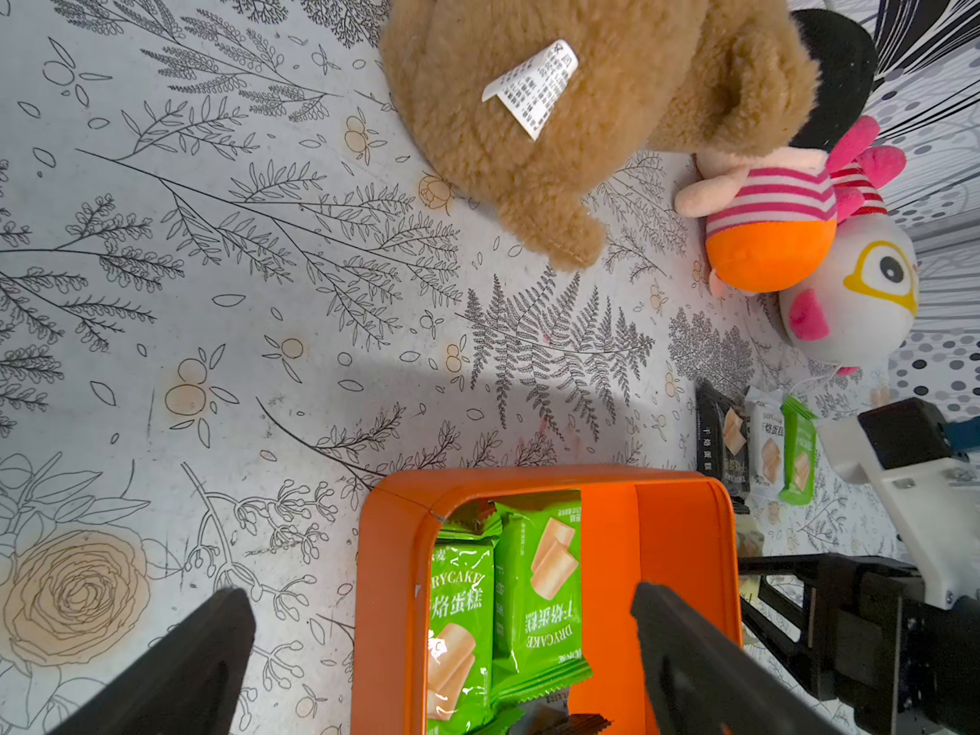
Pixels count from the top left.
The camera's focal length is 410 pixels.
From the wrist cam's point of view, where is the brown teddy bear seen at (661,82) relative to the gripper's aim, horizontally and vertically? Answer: 0.084 m right and 0.108 m up
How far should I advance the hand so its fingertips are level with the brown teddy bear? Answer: 0.119 m
